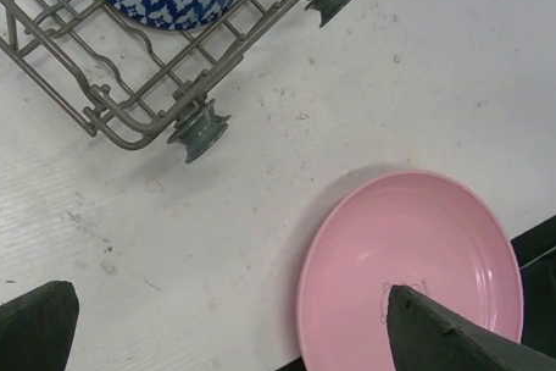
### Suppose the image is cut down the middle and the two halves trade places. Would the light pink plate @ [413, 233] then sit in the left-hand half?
yes

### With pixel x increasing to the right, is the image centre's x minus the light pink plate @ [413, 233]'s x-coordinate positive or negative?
negative

